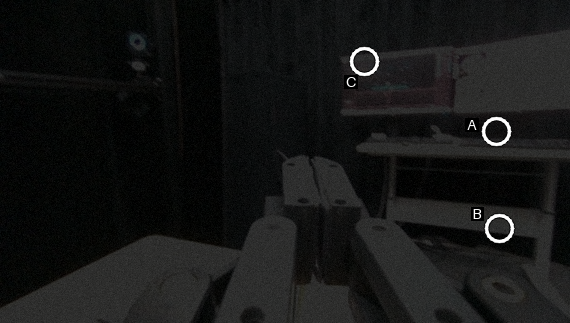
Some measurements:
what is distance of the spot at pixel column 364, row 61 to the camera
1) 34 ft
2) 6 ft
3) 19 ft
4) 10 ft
2
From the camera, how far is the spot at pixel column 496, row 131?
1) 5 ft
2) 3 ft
1
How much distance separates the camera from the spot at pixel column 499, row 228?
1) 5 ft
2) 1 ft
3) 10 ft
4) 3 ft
1
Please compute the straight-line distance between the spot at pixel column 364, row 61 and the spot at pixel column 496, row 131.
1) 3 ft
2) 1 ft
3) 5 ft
1
